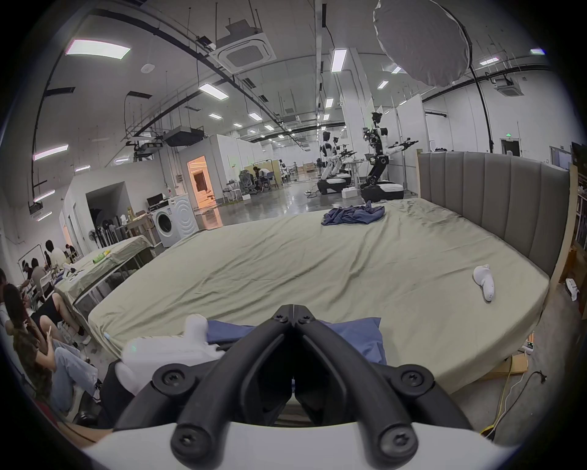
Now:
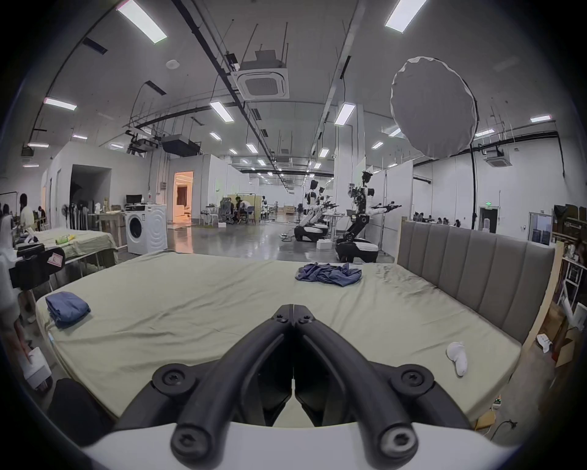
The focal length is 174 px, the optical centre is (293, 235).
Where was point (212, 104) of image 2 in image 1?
[201, 88]
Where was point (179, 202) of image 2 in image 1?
[199, 188]
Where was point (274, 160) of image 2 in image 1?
[281, 122]
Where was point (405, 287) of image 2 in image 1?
[429, 218]
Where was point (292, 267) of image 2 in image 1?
[318, 216]
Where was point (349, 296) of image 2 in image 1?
[374, 230]
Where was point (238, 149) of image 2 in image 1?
[241, 121]
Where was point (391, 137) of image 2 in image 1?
[395, 74]
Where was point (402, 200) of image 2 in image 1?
[417, 135]
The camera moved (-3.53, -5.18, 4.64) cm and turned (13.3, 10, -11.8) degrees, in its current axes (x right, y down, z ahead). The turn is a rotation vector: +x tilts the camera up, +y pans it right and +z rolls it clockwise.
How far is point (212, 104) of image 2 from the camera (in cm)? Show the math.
Same point in image 1: (201, 88)
Lens distortion: too large to triangulate
Depth by eye ~ 318.2 cm
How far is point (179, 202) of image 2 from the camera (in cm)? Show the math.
Same point in image 1: (199, 188)
Lens distortion: too large to triangulate
Depth by eye ~ 672.9 cm
